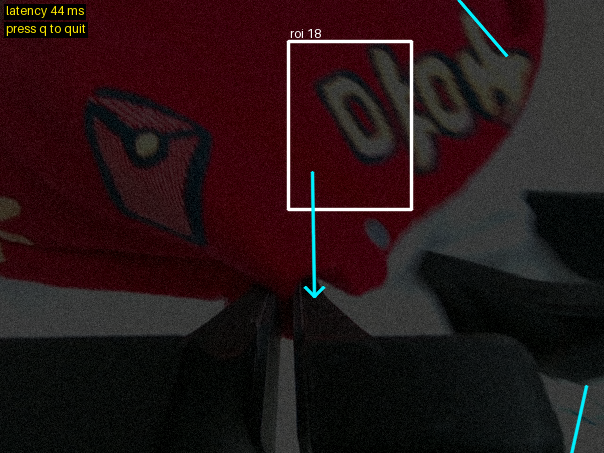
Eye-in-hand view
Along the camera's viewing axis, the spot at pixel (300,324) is 8.7 cm out.
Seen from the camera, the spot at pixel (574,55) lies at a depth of 51.2 cm.
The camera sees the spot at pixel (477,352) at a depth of 3.3 cm.
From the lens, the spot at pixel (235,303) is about 10.1 cm away.
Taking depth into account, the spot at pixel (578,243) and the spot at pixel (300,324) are 20.8 cm apart.
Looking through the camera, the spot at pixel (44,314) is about 26.0 cm away.
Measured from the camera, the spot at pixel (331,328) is 8.2 cm away.
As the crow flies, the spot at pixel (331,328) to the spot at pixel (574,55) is 62.9 cm.
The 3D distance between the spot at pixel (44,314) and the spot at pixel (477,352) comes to 30.5 cm.
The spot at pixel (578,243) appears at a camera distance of 21.5 cm.
